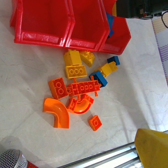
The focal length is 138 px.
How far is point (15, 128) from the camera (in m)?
0.275
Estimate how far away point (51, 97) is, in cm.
33.3
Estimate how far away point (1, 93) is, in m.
0.276
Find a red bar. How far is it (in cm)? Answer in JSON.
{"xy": [11, 159], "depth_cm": 21.9}
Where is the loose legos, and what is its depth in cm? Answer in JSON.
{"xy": [77, 85], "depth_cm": 36.1}
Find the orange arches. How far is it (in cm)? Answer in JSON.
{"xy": [57, 112], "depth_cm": 31.9}
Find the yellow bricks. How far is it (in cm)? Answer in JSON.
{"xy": [76, 71], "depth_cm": 37.0}
